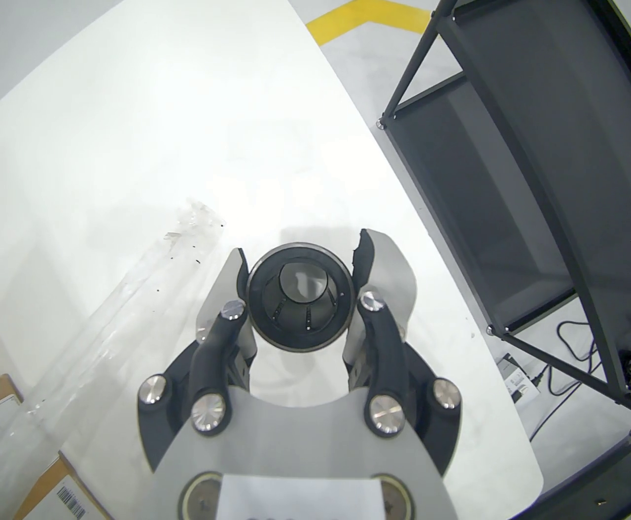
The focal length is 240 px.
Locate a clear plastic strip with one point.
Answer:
(123, 306)

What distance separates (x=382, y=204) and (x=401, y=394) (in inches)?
5.58

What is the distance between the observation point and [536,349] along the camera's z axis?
591 mm

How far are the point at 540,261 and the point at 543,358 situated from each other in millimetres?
338

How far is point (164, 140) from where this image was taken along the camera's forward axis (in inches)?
7.01

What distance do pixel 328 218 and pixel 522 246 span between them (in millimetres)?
902

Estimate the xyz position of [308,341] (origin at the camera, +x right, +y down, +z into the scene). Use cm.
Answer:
(0.0, 4.2, 10.9)

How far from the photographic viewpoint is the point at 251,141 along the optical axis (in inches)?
6.99

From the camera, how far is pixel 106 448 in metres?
0.193

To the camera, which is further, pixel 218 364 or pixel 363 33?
pixel 363 33

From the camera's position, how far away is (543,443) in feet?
2.501

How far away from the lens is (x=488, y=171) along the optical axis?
2.485 ft

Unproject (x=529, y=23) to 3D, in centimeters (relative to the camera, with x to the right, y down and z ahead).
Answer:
(41.9, -42.9, 37.4)

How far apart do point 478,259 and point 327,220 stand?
81.1cm

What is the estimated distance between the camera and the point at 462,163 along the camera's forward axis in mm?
769

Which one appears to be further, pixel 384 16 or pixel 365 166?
pixel 384 16

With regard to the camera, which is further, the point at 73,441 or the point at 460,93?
the point at 460,93

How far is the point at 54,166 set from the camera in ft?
0.590
